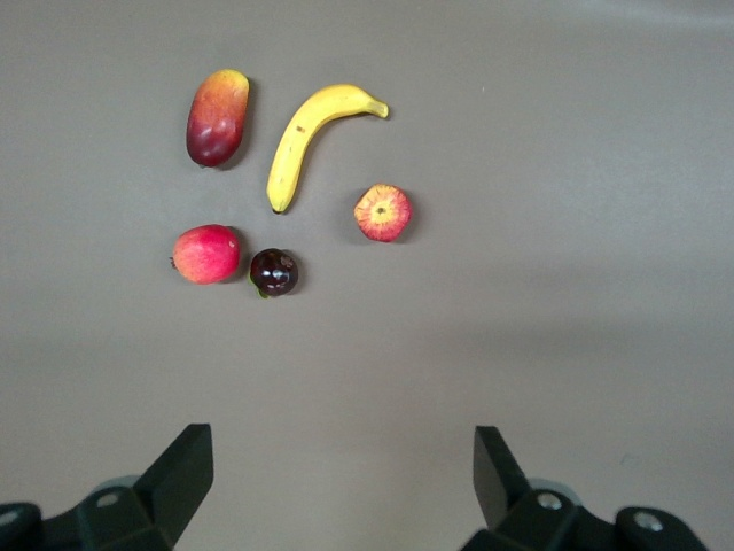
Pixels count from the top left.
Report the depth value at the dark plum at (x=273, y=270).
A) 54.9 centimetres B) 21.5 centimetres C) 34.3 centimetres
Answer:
A
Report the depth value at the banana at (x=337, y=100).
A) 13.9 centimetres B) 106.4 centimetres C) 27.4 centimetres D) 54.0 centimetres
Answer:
D
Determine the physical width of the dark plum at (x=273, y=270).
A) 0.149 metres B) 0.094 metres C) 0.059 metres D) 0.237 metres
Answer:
C
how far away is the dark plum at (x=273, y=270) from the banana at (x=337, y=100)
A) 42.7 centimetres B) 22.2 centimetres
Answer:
B
